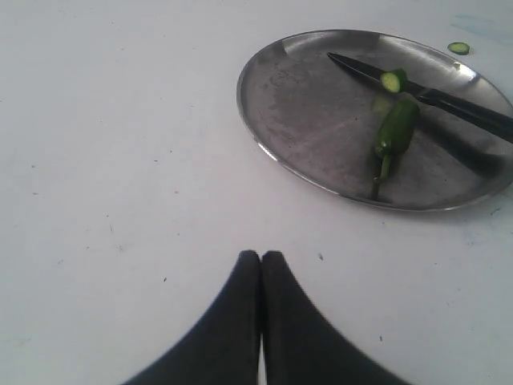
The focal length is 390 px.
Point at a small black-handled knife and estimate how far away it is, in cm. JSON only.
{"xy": [486, 119], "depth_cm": 33.2}
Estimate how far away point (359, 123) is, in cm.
34.0
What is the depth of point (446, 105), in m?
0.354
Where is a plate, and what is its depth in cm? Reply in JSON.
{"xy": [314, 116], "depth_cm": 34.2}
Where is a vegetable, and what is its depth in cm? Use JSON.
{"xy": [460, 48], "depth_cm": 45.1}
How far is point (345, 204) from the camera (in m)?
0.272
